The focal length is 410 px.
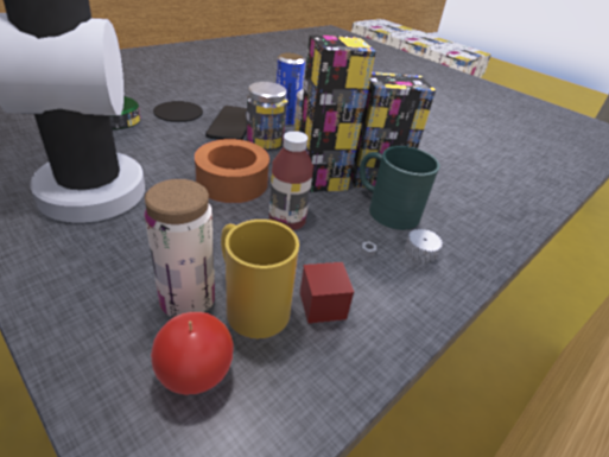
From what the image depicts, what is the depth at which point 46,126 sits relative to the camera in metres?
0.494

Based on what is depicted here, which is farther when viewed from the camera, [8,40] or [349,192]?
[349,192]

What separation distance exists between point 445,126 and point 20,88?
81.0cm

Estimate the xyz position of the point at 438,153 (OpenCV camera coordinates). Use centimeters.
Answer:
(27.2, -15.2, 82.8)

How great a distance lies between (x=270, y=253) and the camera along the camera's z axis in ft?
1.489

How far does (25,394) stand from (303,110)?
109.0cm

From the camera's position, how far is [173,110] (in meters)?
0.841

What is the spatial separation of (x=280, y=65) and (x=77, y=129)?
40.8 cm

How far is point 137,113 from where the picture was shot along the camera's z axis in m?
0.774

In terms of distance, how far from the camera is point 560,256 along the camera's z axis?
1.828 meters

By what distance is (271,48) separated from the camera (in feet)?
4.178

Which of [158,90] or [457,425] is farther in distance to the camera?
[457,425]

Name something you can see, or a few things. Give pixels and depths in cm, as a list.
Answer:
- bottle [291, 182]: 53.4 cm
- box [391, 119]: 62.1 cm
- can [290, 81]: 78.8 cm

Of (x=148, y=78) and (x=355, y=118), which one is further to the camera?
(x=148, y=78)

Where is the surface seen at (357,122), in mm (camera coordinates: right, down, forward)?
(80, -157, 606)

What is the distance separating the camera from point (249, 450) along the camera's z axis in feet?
1.156

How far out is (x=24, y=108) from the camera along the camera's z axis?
0.471 meters

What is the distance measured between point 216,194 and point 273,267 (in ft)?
0.899
